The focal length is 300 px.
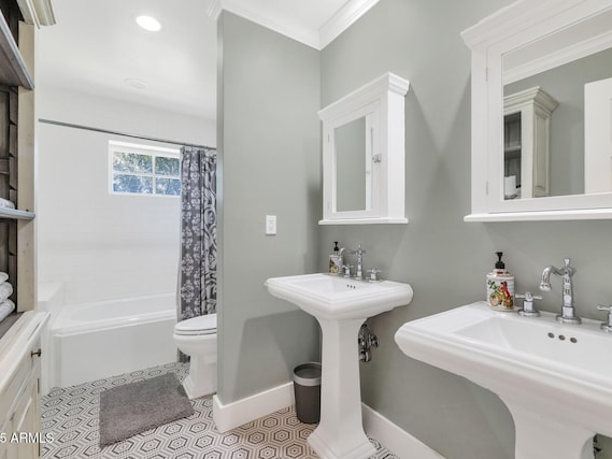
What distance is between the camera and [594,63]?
89 centimetres

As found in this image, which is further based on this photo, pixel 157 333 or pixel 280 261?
pixel 157 333

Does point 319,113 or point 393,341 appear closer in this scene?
point 393,341

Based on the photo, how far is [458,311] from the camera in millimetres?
1059

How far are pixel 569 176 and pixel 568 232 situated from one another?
0.59ft

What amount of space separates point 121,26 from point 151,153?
168 centimetres

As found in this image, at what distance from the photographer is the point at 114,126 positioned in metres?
3.15

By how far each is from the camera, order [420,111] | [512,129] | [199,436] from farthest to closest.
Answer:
[199,436], [420,111], [512,129]

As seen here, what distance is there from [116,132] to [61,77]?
57cm

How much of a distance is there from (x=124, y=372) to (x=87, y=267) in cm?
119

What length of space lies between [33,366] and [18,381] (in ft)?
0.83

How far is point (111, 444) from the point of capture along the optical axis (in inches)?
64.2

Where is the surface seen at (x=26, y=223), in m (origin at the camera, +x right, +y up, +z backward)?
(-1.11, 0.03, -1.27)

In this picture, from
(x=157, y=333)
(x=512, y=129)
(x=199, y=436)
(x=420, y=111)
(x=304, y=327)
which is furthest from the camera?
(x=157, y=333)

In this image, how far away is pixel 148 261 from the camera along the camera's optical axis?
337cm

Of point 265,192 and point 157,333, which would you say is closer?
point 265,192

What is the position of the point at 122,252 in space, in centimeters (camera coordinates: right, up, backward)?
(-188, -23, -322)

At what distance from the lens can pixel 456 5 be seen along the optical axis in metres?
1.26

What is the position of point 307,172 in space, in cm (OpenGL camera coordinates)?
(1, 38, -204)

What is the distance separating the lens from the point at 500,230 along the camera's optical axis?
1121mm

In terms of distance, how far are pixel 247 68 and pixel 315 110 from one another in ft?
1.65

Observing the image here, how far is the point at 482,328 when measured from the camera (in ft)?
3.15

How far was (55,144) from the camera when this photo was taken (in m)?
2.92
